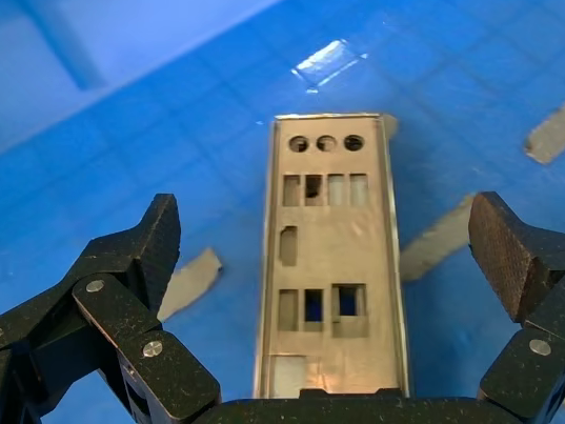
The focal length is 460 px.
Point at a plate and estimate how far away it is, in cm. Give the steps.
Position in the image: (329, 266)
Endpoints: (265, 257), (398, 251)
Span in the image = √((398 - 265)² + (257 - 251)²) = 133 px
Real span ≈ 4.5 cm
Distance = focal length × real span / span in the image = 460 × 4.5 / 133 = 15.6 cm
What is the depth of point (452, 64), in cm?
21.6
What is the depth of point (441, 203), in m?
0.18
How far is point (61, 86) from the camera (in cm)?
20.8
